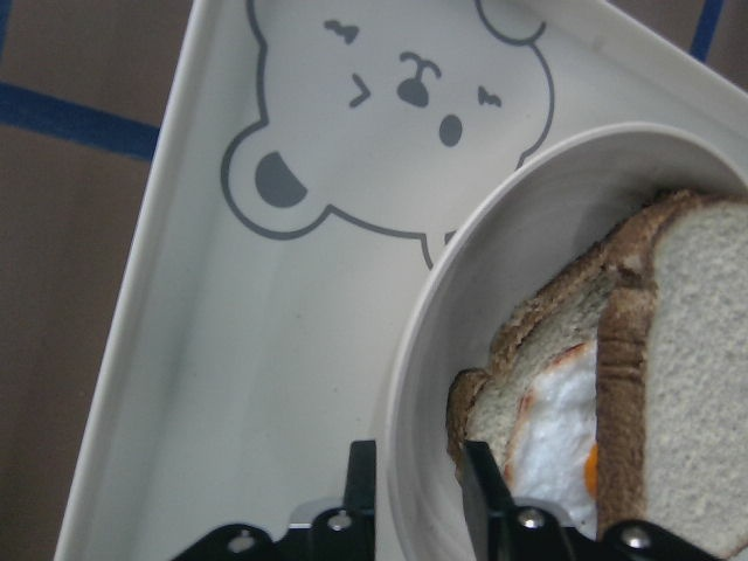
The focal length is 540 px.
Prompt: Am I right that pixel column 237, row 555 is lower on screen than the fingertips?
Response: yes

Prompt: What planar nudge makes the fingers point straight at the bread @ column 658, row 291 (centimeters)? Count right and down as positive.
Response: (8, -5)

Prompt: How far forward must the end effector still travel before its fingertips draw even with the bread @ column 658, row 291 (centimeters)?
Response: 3

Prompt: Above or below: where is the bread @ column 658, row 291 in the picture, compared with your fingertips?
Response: above

